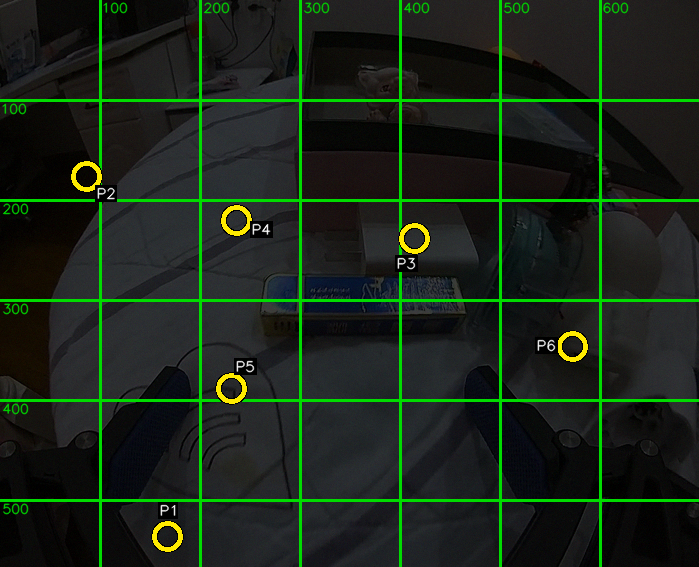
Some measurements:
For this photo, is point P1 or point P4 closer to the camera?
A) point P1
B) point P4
A
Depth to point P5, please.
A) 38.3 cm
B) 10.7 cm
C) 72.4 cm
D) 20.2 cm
B
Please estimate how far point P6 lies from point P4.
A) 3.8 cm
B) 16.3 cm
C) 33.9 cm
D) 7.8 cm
B
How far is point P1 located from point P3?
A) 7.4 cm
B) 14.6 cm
B
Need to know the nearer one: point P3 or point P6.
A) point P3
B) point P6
B
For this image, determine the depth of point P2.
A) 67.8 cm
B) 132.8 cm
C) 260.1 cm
B
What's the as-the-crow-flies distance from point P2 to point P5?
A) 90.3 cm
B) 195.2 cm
B
